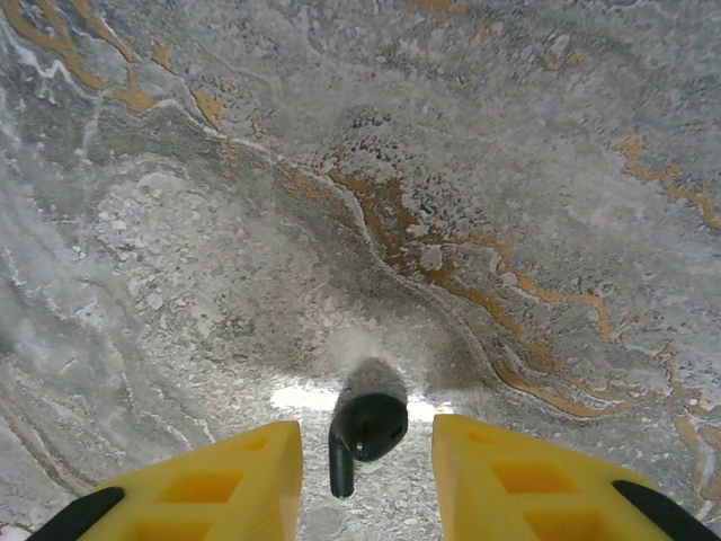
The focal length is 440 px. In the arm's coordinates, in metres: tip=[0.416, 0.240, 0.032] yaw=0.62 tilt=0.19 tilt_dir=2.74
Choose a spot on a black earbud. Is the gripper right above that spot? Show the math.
Black earbud: at (366, 423)
Where the gripper would land: (369, 419)
Error right in the picture ~ -0.001 m
Error up in the picture ~ -0.001 m
Picture right, in the arm's axes = (cos(yaw), sin(yaw)) = (cos(0.62), sin(0.62)) = (0.814, 0.581)
Picture up, in the arm's axes = (-sin(yaw), cos(yaw)) = (-0.581, 0.814)
Move = error right * picture right + error up * picture up = -0.001 * (0.814, 0.581) + (-0.001) * (-0.581, 0.814) = (0.000, -0.001) m
New position = tip + move = (0.416, 0.240) + (0.000, -0.001) = (0.416, 0.239) m
Distance to move = sqrt(0.000**2 + (-0.001)**2) = 0.001 m
Lined up (within 0.02 m)? 0.001 < 0.02, so yes
